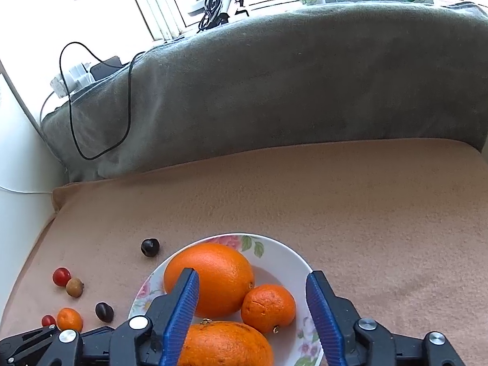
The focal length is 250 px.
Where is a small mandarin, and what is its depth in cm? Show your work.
Location: (268, 307)
Edges: (240, 308), (296, 308)
Size in pixels = 296 - 240 = 56 px
Actual size ~ 4.1 cm
Distance = focal length * actual size / size in pixels = 250 * 4.1 / 56 = 18.3 cm
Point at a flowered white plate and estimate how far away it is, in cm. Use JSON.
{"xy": [305, 356], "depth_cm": 15.0}
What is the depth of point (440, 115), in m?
0.232
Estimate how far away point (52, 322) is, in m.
0.258
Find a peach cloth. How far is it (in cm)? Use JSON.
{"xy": [370, 219], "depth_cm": 23.4}
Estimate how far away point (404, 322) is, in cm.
15.9
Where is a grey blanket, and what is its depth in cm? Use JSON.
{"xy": [289, 89], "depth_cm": 26.6}
